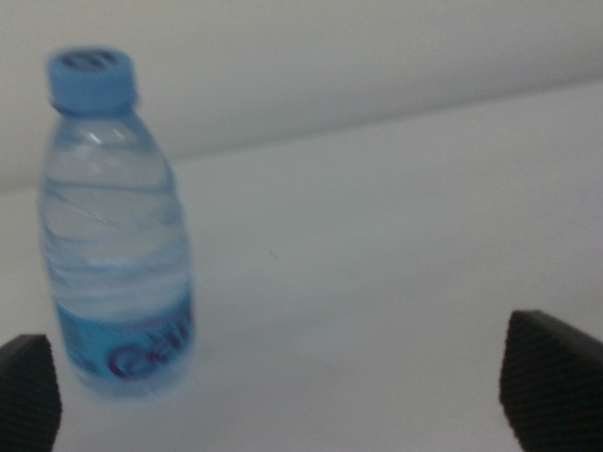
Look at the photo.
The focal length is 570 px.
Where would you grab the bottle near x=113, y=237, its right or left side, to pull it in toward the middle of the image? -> right
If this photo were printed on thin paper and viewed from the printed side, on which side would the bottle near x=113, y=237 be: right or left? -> left
